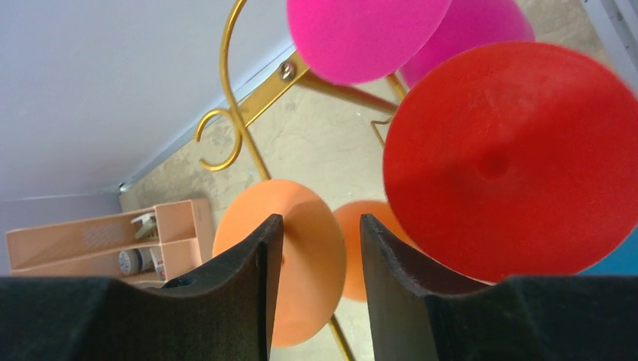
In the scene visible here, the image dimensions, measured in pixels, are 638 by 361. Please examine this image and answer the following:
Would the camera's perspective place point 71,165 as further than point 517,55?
Yes

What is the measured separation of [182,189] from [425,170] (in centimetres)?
76.4

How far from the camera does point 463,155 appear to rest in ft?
0.354

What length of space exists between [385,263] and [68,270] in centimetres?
90.2

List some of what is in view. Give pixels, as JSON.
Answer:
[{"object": "wine glass rack", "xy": [278, 83]}]

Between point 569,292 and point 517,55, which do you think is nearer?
point 569,292

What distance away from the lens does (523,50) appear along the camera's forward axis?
9.4 centimetres

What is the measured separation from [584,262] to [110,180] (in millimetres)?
1052

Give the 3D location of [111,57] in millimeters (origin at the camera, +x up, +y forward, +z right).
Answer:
(179, 450, -298)

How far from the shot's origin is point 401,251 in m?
0.098

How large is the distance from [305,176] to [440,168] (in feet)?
1.515

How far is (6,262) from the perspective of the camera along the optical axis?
0.757 metres

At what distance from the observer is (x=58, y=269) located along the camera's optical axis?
72.1 centimetres

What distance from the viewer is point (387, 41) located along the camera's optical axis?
11.4 cm

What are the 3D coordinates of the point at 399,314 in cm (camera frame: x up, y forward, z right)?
(-2.8, 7.2, 1.6)

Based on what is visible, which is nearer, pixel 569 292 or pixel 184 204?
pixel 569 292

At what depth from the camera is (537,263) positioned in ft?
0.317

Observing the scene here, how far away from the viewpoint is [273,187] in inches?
5.96
